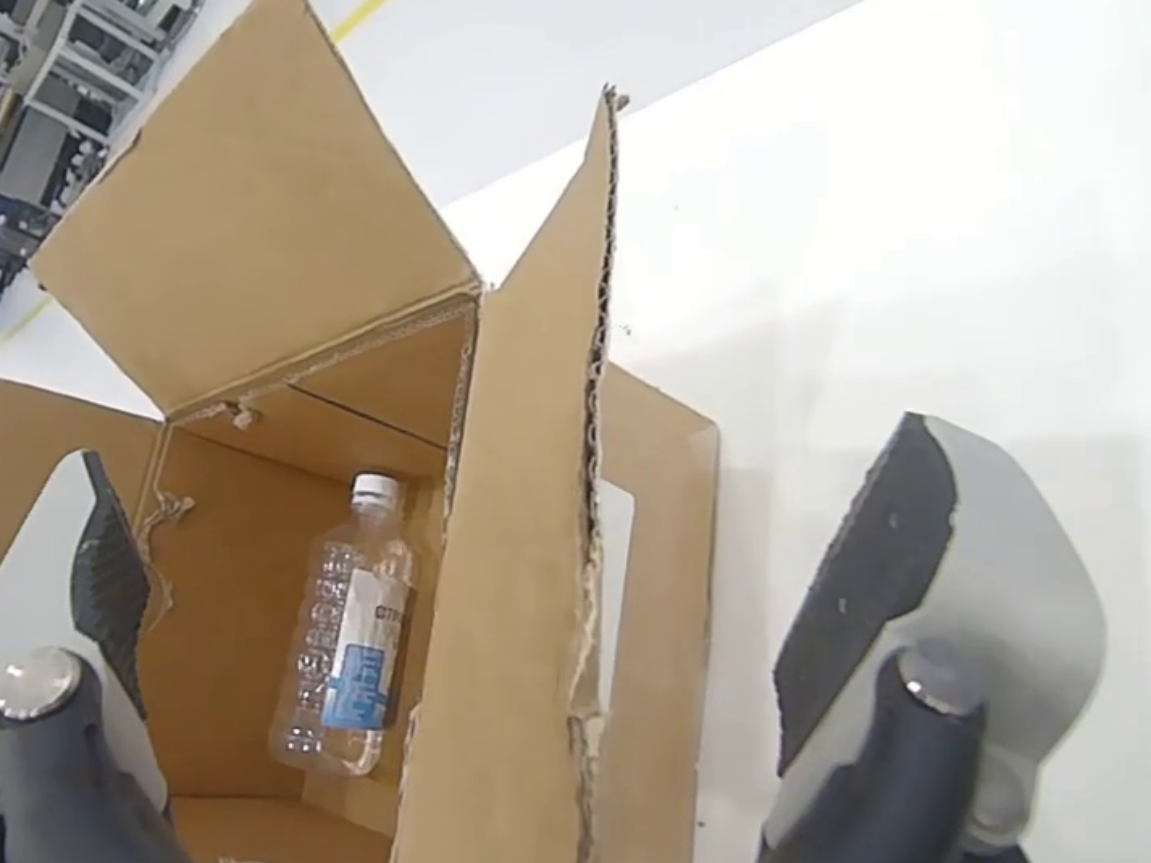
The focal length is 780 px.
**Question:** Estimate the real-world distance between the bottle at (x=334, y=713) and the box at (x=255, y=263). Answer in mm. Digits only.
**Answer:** 255

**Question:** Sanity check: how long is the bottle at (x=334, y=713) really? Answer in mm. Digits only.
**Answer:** 176

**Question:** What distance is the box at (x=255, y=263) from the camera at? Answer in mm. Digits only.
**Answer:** 330

